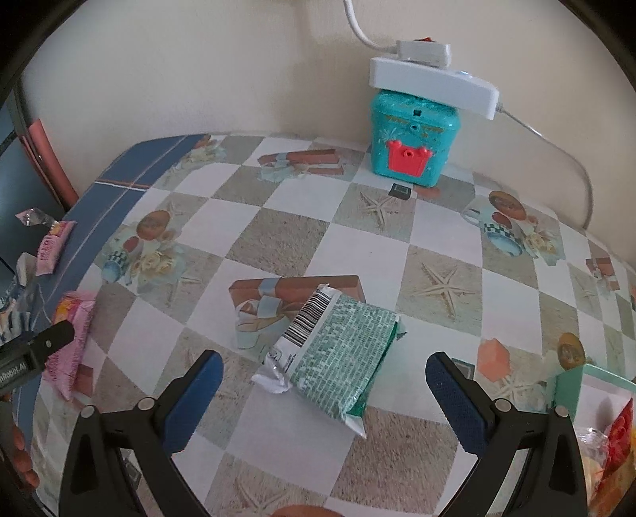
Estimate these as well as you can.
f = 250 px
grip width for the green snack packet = 5 centimeters
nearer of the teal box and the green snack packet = The green snack packet
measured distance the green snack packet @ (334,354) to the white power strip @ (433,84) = 22 centimeters
